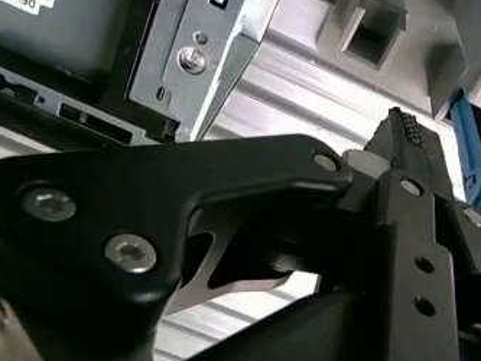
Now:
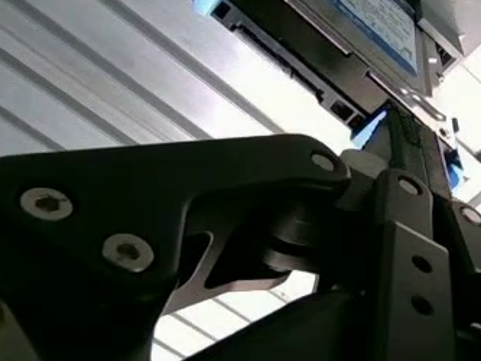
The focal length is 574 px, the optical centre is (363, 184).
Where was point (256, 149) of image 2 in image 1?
on the gripper
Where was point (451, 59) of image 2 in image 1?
out of view
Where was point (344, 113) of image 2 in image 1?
out of view
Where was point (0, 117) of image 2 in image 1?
hidden
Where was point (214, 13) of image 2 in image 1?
out of view
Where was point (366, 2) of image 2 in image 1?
out of view
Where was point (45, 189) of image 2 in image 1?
on the gripper
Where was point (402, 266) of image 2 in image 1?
on the gripper
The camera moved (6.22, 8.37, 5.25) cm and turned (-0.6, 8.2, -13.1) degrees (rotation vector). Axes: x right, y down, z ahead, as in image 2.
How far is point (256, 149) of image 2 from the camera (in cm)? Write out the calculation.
Match in image 1: it moves with the camera, so can't triangulate
Estimated depth ≈ 10.7 cm
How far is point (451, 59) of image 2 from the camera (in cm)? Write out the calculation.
Match in image 1: out of view, so can't triangulate
Estimated depth ≈ 31.2 cm
